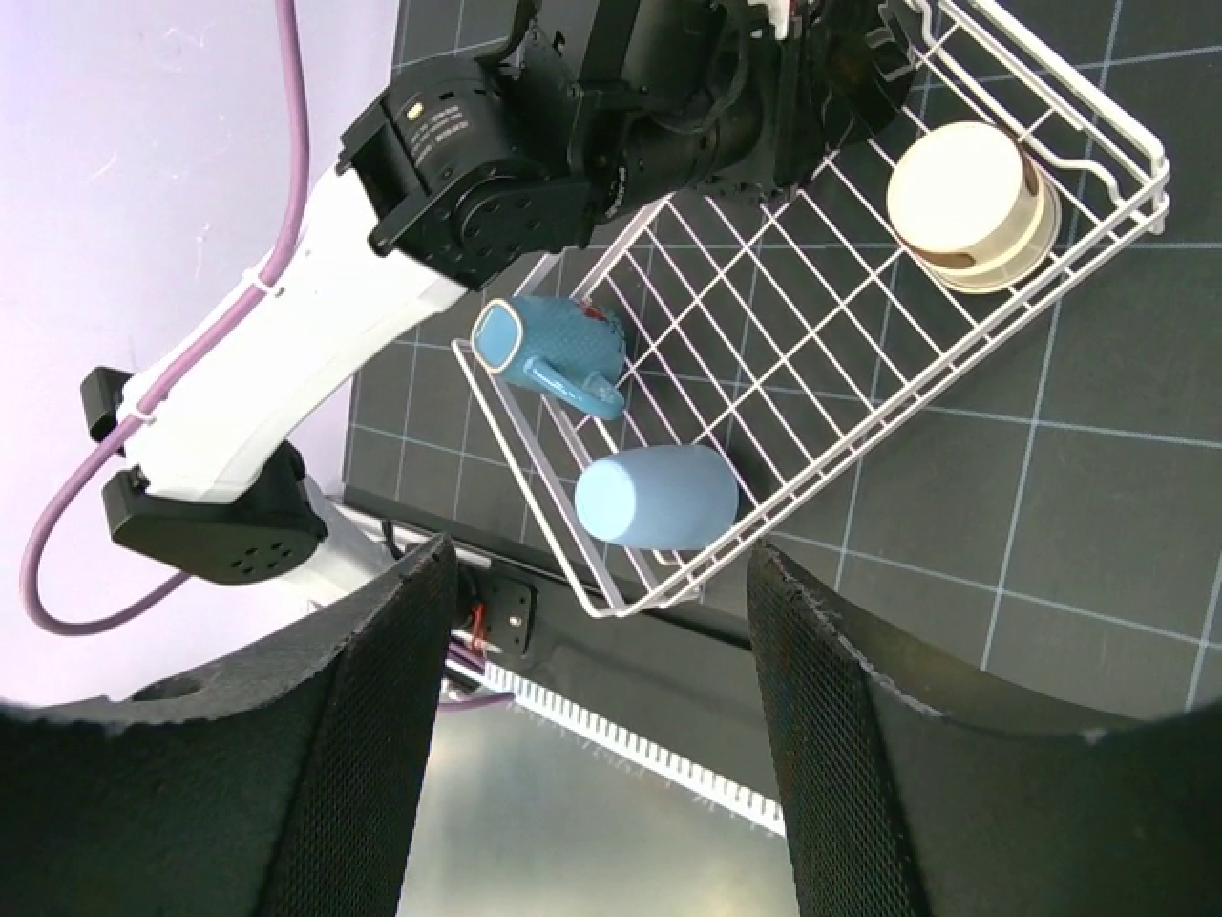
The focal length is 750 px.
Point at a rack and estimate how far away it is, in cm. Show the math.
Location: (829, 335)
Edges: (530, 504), (1087, 83)
Size in pixels = √((1087 − 530)² + (504 − 83)²) = 698 px
Actual size ≈ 53.0 cm
Depth = focal length × actual size ÷ size in pixels = 750 × 53.0 ÷ 698 = 56.9 cm
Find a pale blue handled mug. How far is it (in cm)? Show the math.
Location: (554, 344)
Edges: (479, 316), (621, 372)
Size in pixels = √((621 − 479)² + (372 − 316)²) = 153 px
Actual size ≈ 11.8 cm
Depth = focal length × actual size ÷ size in pixels = 750 × 11.8 ÷ 153 = 57.8 cm
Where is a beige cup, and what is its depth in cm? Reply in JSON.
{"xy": [974, 209], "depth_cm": 36.5}
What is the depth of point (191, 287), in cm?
80.6
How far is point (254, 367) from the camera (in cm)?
34.7
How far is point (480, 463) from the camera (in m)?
0.78
